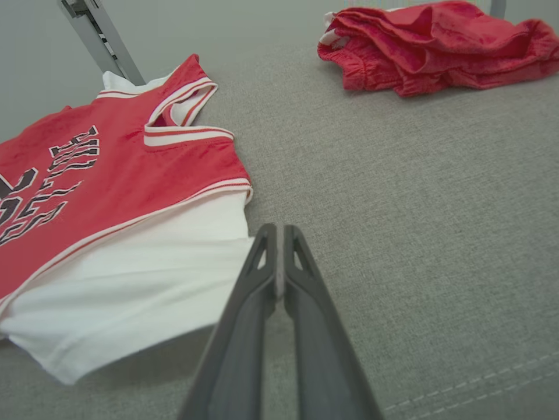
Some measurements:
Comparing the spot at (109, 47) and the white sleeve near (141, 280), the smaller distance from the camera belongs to the white sleeve near (141, 280).
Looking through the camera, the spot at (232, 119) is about 26.7 centimeters away.
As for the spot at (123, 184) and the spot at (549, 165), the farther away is the spot at (123, 184).
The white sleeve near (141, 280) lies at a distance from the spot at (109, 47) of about 72.0 centimeters.
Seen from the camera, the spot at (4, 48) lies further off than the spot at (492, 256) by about 42.8 centimeters.
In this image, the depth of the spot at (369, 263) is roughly 15.3 centimeters.
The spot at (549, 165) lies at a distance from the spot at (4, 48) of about 92.2 centimeters.
